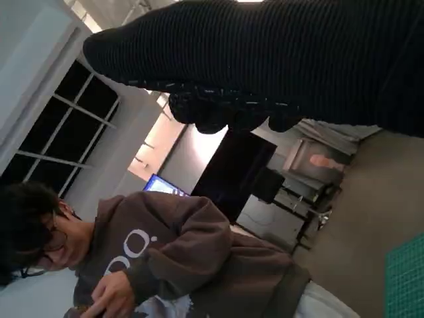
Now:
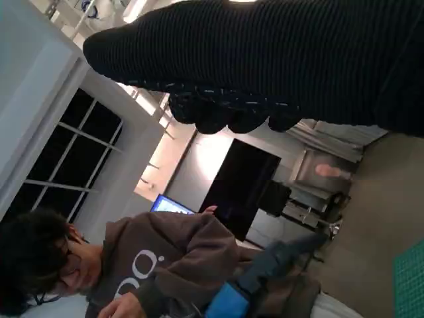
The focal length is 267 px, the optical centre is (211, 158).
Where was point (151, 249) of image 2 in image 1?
[144, 229]
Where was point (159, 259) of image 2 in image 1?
[151, 239]
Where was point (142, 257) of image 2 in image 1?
[135, 236]
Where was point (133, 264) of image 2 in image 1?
[125, 242]
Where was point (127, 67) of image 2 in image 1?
on the gripper
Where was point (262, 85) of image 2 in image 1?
on the gripper
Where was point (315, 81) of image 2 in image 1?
on the gripper
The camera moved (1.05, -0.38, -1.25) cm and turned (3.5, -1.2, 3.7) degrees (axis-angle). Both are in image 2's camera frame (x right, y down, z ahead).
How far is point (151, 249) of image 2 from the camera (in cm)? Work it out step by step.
In image 1: (144, 229)
Lens distortion: small
Without the rotation = (144, 229) rotated by (-3.5, 1.2, -3.7) degrees = (154, 250)
Shift in x = 154 − 151 = 3 px, too small to triangulate
Depth ≈ 69.0 cm
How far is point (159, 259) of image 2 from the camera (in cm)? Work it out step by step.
In image 1: (151, 239)
Lens distortion: small
Without the rotation = (151, 239) rotated by (-3.5, 1.2, -3.7) degrees = (162, 260)
Shift in x = 162 − 159 = 3 px, too small to triangulate
Depth ≈ 67.4 cm
